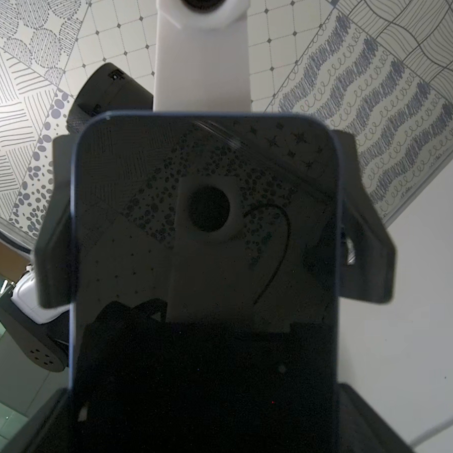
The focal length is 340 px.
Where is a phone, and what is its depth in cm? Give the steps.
Position in the image: (205, 201)
Endpoints: (70, 315), (336, 318)
Size in pixels = sqrt((336 - 70)**2 + (318 - 315)**2) = 266 px
Actual size ~ 7.1 cm
Distance from the camera = focal length * actual size / size in pixels = 340 * 7.1 / 266 = 9.1 cm
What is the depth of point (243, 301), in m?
0.090
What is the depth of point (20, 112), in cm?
66.2
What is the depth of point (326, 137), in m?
0.091
